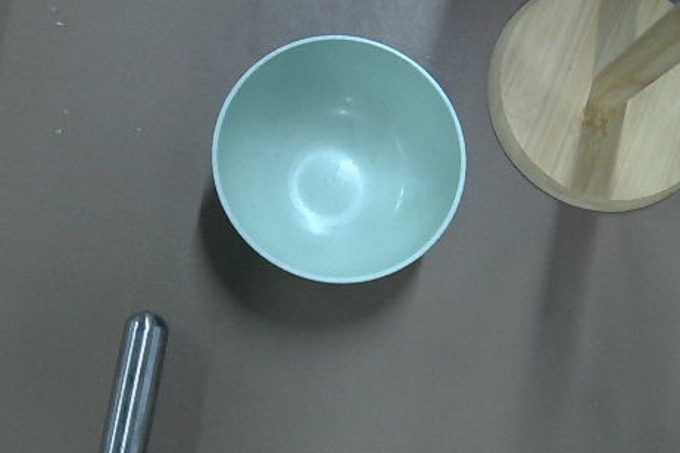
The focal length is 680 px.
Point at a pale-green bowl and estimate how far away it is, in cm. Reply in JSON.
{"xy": [339, 149], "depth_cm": 40.3}
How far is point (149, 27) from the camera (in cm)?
41.7
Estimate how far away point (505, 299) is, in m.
0.409
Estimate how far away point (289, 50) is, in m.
0.363
